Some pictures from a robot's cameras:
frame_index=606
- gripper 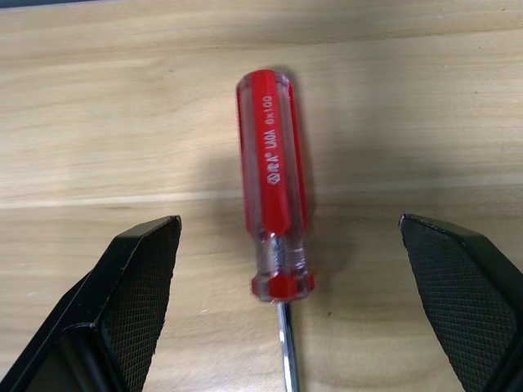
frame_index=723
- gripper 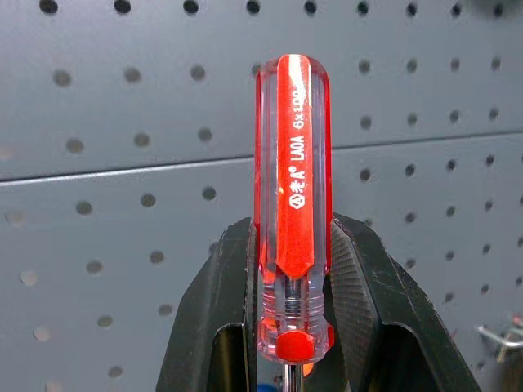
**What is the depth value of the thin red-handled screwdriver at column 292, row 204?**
around 89 millimeters

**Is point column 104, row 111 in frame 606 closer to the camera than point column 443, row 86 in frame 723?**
yes

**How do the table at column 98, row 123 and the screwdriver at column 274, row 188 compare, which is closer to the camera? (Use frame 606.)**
the screwdriver

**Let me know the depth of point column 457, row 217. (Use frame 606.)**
around 123 millimeters

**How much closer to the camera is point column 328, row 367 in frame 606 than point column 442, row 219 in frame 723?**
75 millimeters

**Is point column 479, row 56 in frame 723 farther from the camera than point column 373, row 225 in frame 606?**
yes

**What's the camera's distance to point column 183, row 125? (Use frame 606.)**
around 146 millimeters

